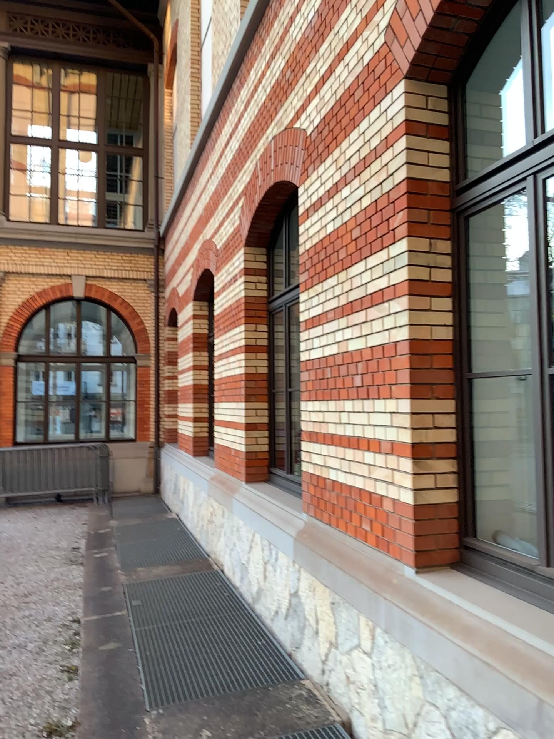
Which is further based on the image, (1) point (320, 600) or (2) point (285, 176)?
(2) point (285, 176)

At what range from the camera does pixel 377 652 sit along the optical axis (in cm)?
291

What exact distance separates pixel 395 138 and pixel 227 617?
3628mm

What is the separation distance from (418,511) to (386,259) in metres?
1.25

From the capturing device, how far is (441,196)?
2.98m

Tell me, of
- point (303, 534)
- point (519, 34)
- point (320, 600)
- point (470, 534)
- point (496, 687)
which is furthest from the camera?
point (303, 534)

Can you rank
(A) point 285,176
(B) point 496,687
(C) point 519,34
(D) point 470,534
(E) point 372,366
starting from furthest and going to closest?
(A) point 285,176 → (E) point 372,366 → (D) point 470,534 → (C) point 519,34 → (B) point 496,687

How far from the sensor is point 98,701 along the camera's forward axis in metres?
3.56

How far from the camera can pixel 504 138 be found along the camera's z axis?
259 cm

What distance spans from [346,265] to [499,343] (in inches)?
39.2

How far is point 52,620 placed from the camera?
15.9 feet

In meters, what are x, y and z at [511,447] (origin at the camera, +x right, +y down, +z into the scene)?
(1.18, 0.43, 3.08)

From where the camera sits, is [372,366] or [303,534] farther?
[303,534]

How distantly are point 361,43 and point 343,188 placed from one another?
2.58ft

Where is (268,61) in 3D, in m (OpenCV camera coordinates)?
(-0.06, -2.45, 4.99)

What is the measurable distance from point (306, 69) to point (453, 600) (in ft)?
11.7

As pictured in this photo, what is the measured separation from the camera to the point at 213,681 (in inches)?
146

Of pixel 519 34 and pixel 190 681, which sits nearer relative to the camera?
pixel 519 34

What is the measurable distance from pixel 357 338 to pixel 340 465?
789 millimetres

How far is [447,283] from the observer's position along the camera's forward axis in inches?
117

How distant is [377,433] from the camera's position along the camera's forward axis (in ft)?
10.5

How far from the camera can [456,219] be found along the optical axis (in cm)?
299

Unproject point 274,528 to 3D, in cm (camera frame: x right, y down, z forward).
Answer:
(-1, 127, 464)
